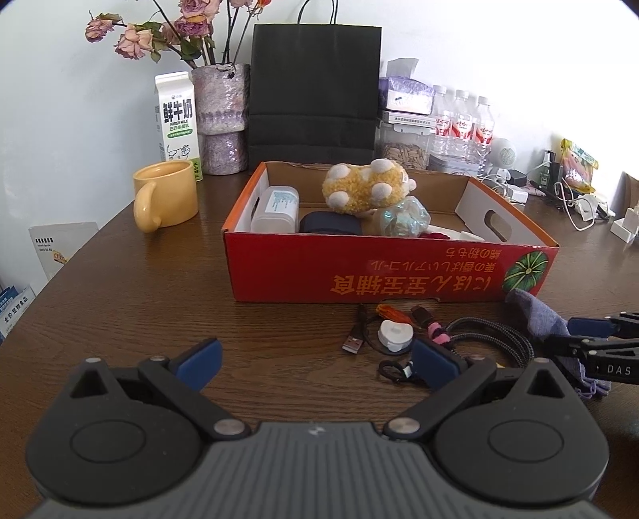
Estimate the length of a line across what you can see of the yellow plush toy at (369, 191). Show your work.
True size ~ 5.1 cm
Edges: (366, 165), (372, 209)
Size in the image = sqrt((372 - 366)**2 + (209 - 165)**2) = 44 px
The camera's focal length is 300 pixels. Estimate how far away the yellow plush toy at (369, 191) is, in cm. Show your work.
Depth = focal length * true size / size in the image = 300 * 5.1 / 44 = 34.8 cm
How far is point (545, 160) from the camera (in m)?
0.632
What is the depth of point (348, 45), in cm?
45.5
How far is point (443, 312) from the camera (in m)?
0.258
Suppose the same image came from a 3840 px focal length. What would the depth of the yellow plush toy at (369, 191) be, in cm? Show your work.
Depth = focal length * true size / size in the image = 3840 * 5.1 / 44 = 445.1 cm
